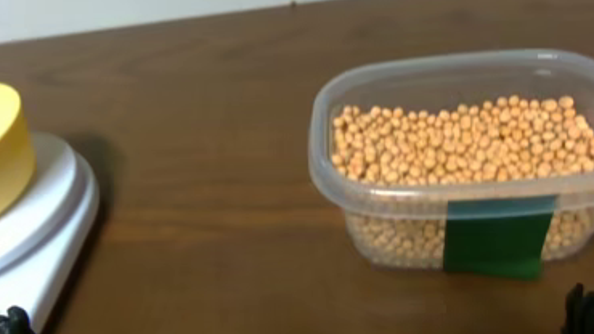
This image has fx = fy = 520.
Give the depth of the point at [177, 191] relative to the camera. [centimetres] Around 36.4 centimetres
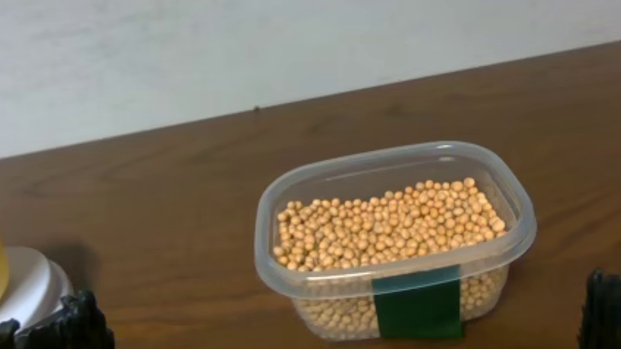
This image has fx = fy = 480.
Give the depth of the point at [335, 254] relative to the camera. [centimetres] Around 28.6 centimetres
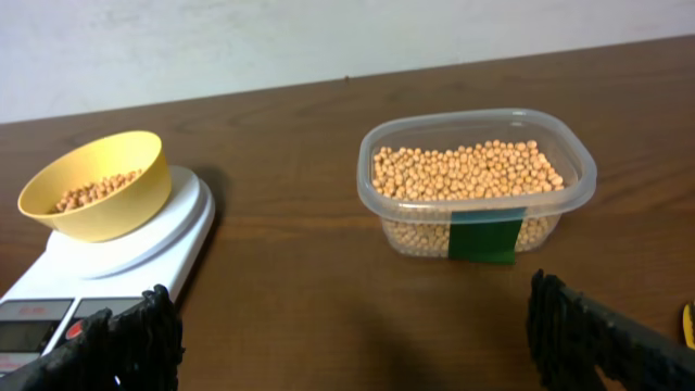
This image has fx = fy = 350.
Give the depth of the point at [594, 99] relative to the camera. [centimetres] Around 42.6 centimetres
